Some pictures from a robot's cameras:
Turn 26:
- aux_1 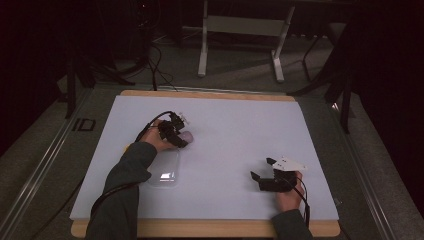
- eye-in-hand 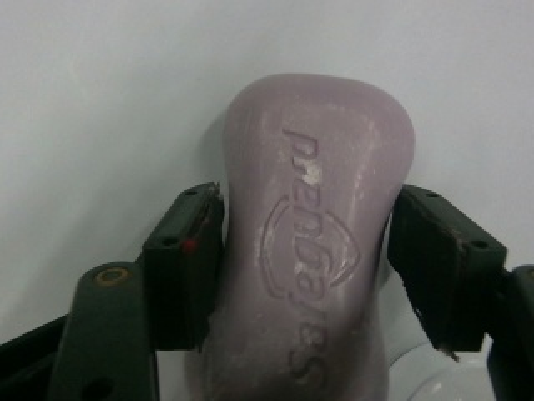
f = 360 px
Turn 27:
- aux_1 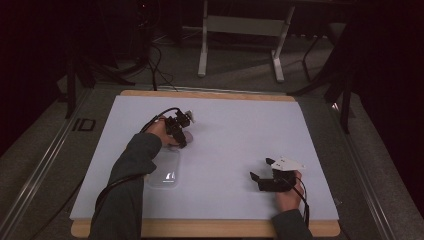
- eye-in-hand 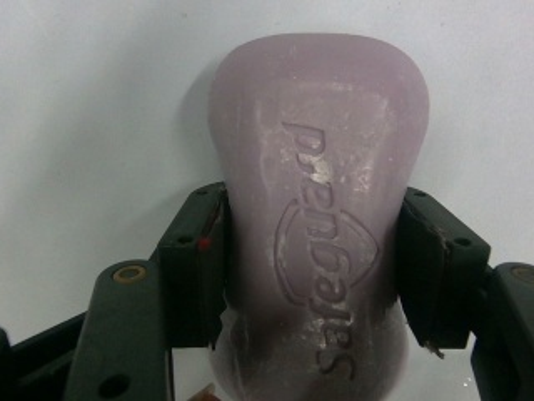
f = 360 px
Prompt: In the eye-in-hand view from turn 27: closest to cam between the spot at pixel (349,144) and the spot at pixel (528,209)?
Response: The spot at pixel (349,144).

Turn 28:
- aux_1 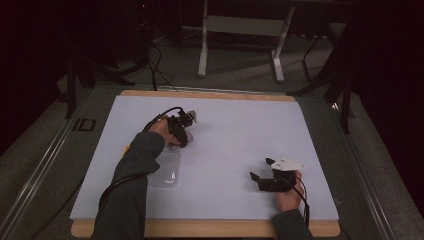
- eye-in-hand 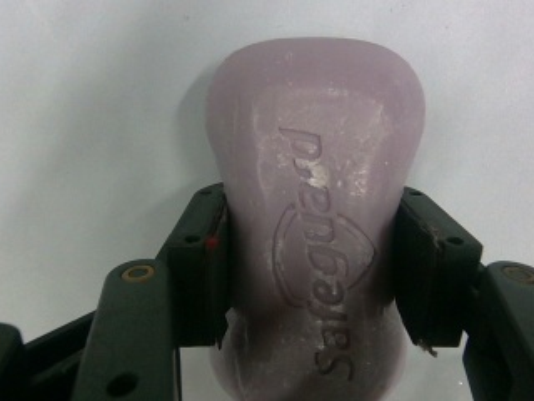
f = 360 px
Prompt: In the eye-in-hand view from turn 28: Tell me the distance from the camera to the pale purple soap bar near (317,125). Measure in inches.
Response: ~2.8 inches.

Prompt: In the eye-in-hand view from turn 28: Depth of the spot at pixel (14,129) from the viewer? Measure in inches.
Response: ~4.3 inches.

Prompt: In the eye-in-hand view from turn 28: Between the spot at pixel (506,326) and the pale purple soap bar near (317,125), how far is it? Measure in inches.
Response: ~1.9 inches.

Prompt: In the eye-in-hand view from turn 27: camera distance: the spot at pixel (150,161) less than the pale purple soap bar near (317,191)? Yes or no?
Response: No.

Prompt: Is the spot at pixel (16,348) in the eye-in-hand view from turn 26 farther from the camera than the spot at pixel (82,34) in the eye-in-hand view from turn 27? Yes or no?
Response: No.

